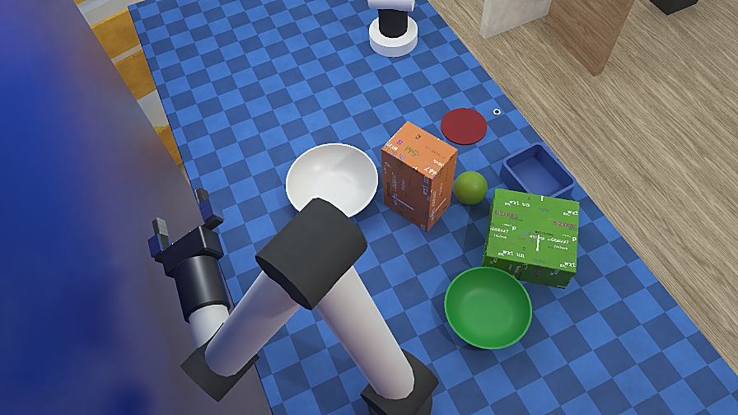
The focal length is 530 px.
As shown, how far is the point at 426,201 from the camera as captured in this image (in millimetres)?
809

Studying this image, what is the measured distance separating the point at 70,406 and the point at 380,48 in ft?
2.814

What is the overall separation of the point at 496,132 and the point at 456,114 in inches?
3.24

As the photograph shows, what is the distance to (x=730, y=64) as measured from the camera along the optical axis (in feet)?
7.338

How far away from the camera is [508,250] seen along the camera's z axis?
2.606 feet

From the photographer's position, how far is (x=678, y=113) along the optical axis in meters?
2.122

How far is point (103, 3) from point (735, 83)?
7.977 ft

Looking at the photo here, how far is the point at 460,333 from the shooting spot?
779mm

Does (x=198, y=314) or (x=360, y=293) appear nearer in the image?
(x=360, y=293)

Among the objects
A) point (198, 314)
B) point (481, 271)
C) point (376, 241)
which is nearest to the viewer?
point (198, 314)

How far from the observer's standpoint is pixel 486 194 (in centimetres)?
92.0

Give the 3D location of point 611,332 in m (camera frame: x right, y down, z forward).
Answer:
(0.360, 0.185, 0.788)

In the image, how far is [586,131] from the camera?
6.890ft

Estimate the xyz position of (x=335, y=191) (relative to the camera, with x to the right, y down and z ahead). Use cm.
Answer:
(-5.9, -2.8, 93.5)

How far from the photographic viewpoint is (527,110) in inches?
85.38

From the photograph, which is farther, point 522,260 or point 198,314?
point 522,260

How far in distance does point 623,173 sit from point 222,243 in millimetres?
1635
